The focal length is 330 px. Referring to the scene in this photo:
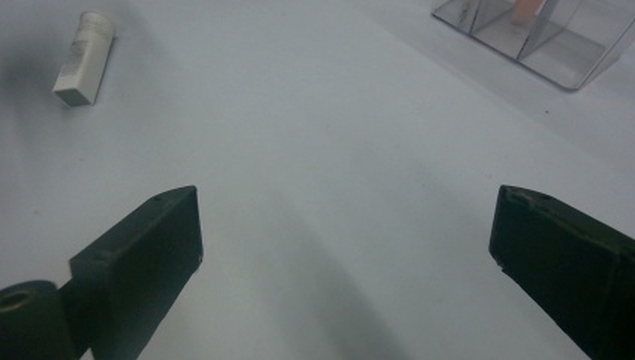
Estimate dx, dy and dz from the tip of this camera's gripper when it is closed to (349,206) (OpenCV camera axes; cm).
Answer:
(1.0, 0.9, 7.5)

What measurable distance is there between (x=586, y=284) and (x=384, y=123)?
160 millimetres

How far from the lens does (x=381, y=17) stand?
27.6cm

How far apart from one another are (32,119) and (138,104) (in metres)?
0.09

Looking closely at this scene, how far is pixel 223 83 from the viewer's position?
25.1 centimetres

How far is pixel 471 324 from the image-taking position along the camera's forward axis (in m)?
0.15

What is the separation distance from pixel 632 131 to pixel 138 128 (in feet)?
1.06

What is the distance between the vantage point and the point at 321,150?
0.21m

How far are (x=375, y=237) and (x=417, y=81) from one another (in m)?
0.12

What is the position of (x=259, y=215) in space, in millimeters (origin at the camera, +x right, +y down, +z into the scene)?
(-33, 21, 189)

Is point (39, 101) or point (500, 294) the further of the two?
point (39, 101)

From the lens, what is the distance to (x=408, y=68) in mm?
241

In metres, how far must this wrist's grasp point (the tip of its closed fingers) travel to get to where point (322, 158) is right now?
0.10

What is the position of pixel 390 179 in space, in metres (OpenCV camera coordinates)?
(0.044, 0.000, 0.194)

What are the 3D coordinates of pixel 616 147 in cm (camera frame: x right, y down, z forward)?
(17.7, -1.9, 19.1)

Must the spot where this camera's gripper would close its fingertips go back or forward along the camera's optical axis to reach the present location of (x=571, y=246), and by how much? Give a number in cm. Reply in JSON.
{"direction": "back", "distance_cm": 4.3}

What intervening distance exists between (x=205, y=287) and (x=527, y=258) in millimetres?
148

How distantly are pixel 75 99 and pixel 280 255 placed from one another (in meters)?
0.20

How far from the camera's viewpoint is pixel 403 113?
21.9cm

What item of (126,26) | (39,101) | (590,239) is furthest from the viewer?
(126,26)

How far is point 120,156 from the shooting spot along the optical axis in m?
0.22

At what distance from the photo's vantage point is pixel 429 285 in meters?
0.16

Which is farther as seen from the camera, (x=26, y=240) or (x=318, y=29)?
(x=318, y=29)

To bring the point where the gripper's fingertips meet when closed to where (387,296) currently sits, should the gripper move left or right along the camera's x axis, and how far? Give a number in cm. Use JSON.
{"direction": "right", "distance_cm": 2.6}

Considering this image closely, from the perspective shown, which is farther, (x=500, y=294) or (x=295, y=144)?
(x=295, y=144)

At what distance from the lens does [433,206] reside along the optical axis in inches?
7.19

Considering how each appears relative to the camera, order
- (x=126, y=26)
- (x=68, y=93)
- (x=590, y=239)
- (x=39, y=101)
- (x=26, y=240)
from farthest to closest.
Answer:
(x=126, y=26)
(x=39, y=101)
(x=68, y=93)
(x=26, y=240)
(x=590, y=239)
